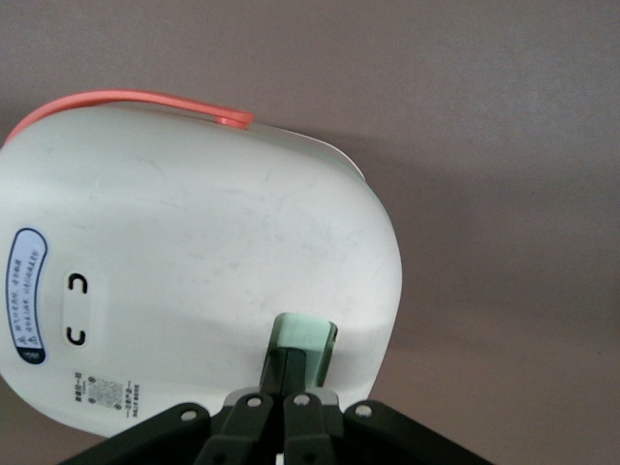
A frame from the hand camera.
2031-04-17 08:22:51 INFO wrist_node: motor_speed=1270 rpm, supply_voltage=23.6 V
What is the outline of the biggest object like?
It is roughly a rectangle with large, rounded corners.
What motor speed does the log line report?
The log line reports a motor speed of 1270 rpm.
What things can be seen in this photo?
White rounded appliance, orange-red handle, label, QR code, green piece, black gripper
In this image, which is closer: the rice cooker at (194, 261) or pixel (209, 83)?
The rice cooker at (194, 261).
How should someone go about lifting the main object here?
Check that any lid is shut and the handle is secure, then lift it slowly and keep it level.
